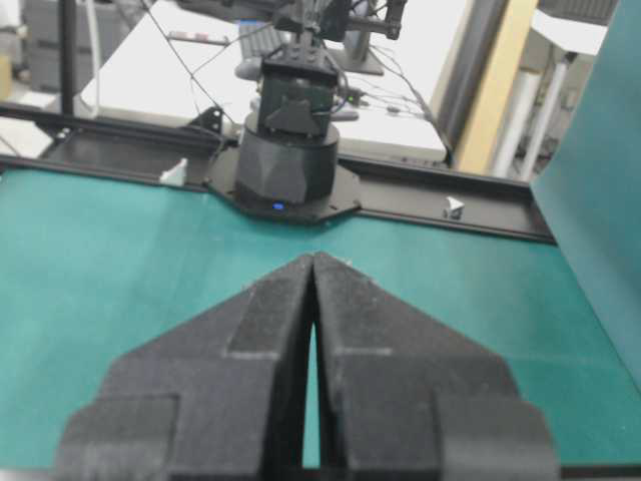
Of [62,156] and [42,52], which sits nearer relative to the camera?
[62,156]

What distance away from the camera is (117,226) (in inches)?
27.15

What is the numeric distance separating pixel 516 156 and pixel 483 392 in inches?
84.83

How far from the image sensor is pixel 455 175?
0.91 m

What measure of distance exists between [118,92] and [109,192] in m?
0.35

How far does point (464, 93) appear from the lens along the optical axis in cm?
192.6

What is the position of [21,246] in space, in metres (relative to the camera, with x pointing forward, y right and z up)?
(0.632, -0.286, 0.004)

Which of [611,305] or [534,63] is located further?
[534,63]

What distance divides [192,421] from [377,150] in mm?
1018

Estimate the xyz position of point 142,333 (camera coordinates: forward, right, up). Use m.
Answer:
(0.561, -0.149, -0.072)

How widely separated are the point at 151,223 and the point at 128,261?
75mm

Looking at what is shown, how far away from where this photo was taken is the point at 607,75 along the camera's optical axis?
2.547 ft

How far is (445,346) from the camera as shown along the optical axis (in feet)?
0.30

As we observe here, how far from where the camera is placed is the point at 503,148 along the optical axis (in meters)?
2.03

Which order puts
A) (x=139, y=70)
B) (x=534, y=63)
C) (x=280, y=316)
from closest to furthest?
(x=280, y=316) < (x=139, y=70) < (x=534, y=63)

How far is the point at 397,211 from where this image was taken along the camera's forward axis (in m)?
0.81

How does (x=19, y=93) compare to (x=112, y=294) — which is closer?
(x=112, y=294)

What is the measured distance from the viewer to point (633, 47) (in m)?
0.73

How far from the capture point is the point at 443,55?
1.95 metres

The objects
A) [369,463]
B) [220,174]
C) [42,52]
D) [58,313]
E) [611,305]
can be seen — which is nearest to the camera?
[369,463]

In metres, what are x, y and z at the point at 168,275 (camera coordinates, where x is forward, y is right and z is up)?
(0.637, -0.144, -0.025)

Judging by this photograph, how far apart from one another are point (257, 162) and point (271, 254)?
0.393 feet

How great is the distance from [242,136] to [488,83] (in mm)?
1332
